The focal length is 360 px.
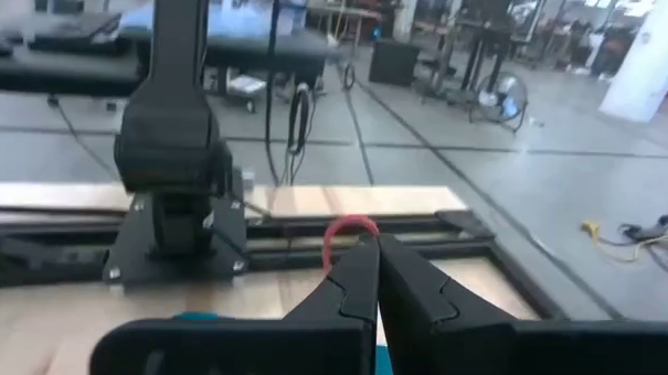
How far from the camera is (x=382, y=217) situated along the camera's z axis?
478 mm

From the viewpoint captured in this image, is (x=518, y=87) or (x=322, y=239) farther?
(x=518, y=87)

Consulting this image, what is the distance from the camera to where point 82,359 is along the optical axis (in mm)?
277

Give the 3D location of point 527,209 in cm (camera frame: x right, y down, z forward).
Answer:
(135.9, 15.1, 247.3)

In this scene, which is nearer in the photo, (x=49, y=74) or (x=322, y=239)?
(x=322, y=239)

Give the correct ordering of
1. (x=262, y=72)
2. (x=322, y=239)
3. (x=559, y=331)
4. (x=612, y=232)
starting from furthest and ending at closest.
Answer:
(x=612, y=232) > (x=262, y=72) > (x=322, y=239) > (x=559, y=331)

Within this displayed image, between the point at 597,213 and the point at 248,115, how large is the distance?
2.830 m

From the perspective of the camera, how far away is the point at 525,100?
4079 millimetres

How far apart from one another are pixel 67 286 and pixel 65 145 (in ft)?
7.757

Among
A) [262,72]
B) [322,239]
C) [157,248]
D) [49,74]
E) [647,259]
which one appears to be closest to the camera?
[157,248]

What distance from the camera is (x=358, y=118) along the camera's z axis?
11.856 ft

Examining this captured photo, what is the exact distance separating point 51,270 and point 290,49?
64.0cm

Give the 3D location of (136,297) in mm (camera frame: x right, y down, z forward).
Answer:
(-181, 101, 332)

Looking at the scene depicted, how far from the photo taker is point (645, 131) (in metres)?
4.726

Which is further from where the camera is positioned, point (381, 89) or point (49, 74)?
point (381, 89)

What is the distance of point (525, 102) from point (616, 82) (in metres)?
1.602

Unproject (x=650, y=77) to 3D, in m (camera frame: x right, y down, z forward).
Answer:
(3.930, -1.363, 4.294)

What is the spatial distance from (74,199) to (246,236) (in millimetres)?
218

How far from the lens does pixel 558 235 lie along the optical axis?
7.281ft

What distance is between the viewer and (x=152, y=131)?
286 mm

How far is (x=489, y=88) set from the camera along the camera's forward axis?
4.325 metres

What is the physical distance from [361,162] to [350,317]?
8.818 ft

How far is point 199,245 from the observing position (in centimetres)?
35.8
